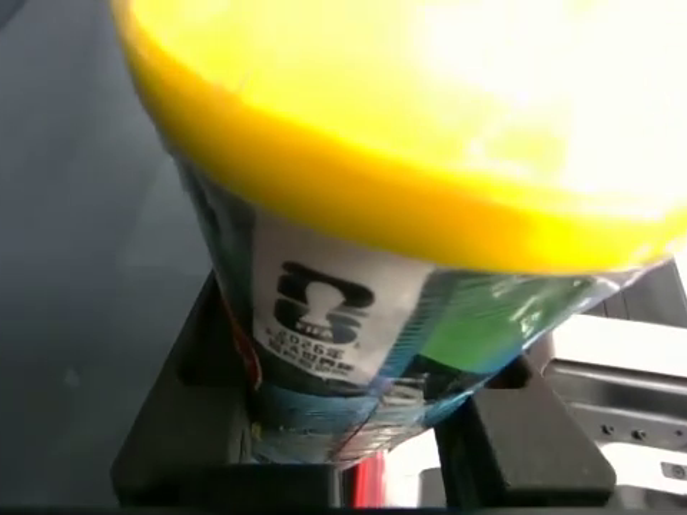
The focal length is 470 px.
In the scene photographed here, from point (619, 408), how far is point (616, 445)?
0.117 ft

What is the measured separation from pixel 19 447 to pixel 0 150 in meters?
0.18

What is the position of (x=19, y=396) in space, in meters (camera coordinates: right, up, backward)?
(-0.147, -0.063, -0.198)

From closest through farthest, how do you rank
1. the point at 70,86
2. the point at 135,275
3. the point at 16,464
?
1. the point at 16,464
2. the point at 135,275
3. the point at 70,86

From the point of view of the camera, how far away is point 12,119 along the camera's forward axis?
0.28 m

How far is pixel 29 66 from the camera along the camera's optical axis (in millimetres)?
314

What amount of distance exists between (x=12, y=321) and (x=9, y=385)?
0.107ft

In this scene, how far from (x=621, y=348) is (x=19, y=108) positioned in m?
0.52

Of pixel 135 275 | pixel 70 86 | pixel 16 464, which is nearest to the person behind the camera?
pixel 16 464

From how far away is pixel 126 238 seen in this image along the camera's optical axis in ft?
0.81

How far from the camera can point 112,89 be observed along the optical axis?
1.018 ft

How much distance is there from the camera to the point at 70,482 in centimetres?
18.5

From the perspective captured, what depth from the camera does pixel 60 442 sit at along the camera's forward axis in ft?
0.63

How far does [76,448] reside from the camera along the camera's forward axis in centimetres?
19.2

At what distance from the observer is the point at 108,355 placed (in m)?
0.21

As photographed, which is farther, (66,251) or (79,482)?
(66,251)

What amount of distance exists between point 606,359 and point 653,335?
0.05 m

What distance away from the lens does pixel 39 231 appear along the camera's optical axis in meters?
0.24

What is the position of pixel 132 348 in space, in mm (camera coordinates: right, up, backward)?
(-102, -44, -218)

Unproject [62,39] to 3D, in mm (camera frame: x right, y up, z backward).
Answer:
(-210, 163, -333)

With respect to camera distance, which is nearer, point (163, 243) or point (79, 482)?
point (79, 482)

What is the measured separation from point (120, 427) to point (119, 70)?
25.0 centimetres

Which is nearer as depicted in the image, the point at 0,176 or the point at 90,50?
the point at 0,176
